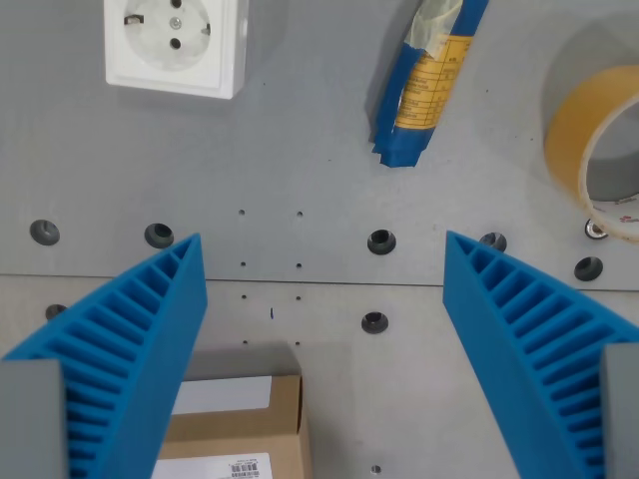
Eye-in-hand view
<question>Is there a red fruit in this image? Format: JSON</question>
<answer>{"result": false}</answer>
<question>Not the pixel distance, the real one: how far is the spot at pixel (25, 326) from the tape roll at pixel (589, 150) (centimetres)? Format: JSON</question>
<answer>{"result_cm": 36}</answer>
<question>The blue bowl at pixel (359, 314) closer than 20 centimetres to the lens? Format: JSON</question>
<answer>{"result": null}</answer>
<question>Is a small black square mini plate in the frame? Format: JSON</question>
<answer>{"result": false}</answer>
